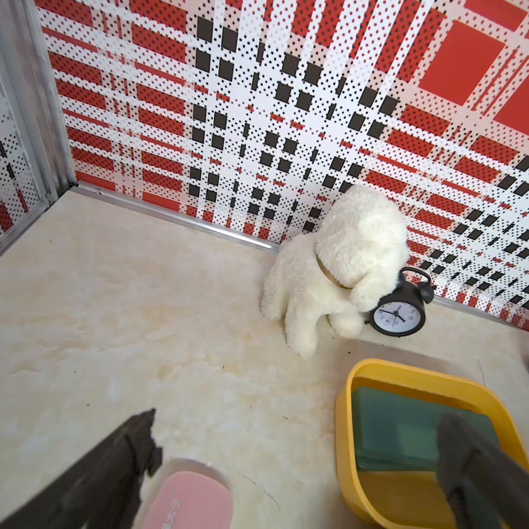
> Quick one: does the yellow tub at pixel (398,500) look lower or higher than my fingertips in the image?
lower
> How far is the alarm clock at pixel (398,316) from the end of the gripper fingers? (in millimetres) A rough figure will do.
roughly 428mm
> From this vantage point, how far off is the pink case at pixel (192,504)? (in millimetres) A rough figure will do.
roughly 283mm
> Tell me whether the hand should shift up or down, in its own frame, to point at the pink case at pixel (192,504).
down
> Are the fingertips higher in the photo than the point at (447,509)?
yes
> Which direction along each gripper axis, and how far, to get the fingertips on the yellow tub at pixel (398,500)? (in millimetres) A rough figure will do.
right by 124mm, down by 302mm, forward by 129mm
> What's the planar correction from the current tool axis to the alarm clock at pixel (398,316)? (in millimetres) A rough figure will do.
right by 173mm, down by 207mm
